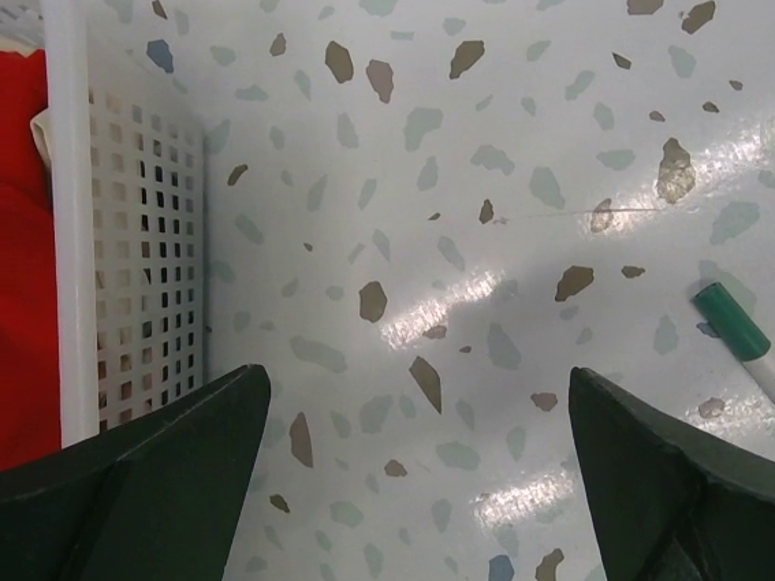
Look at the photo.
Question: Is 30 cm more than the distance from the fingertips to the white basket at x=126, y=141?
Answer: Yes.

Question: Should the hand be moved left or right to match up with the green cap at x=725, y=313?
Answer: Confirmed: right.

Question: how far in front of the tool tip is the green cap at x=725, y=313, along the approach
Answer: 4.6 cm ahead.

